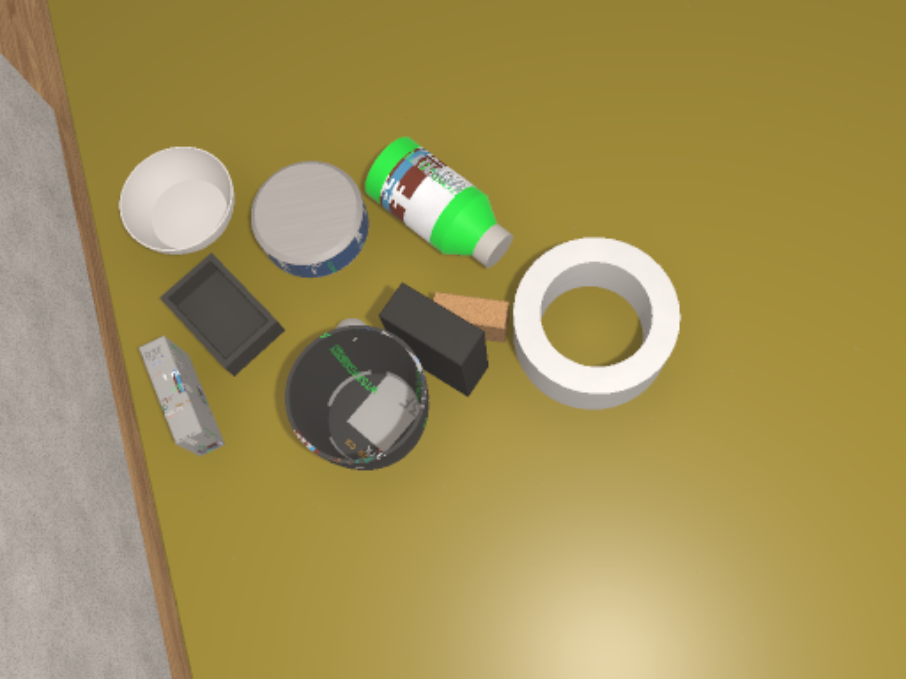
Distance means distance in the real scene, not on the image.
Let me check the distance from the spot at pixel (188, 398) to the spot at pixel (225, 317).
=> 87 millimetres
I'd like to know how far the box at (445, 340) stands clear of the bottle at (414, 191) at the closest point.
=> 51 millimetres
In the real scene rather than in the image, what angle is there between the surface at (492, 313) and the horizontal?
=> 0 degrees
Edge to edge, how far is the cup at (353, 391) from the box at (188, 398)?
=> 67 millimetres
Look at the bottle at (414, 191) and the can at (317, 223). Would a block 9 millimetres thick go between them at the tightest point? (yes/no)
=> no
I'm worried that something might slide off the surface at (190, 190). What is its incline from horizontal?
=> 1 degree
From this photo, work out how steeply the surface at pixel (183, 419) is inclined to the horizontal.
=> 0 degrees
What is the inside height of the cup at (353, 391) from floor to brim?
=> 76 millimetres
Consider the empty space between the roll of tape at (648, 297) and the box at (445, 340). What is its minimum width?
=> 22 millimetres
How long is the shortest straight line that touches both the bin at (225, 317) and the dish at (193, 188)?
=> 7 millimetres
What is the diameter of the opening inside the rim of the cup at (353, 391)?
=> 85 millimetres
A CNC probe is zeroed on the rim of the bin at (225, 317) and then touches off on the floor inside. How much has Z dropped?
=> 18 millimetres
